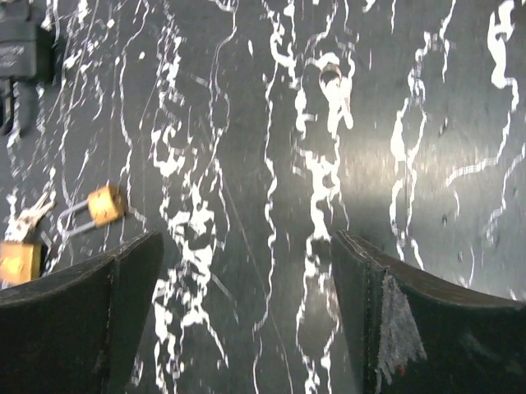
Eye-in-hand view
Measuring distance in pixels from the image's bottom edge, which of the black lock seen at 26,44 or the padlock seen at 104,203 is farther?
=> The black lock
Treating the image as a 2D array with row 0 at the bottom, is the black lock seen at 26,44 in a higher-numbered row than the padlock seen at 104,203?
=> Yes
